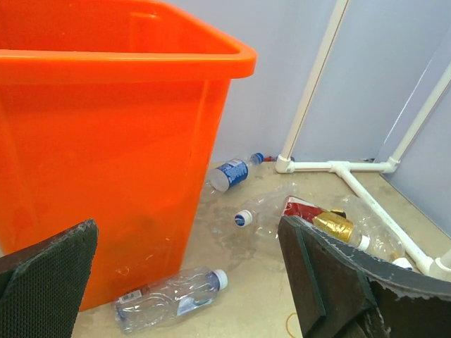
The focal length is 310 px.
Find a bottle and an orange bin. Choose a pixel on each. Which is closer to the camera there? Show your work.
Bottle: at (185, 291), depth ~ 46.3 cm
Orange bin: at (77, 84), depth ~ 23.8 cm
Compare the depths: 23.8 < 46.3
Answer: orange bin
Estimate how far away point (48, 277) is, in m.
0.099
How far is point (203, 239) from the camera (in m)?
0.602
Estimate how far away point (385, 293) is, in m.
0.065
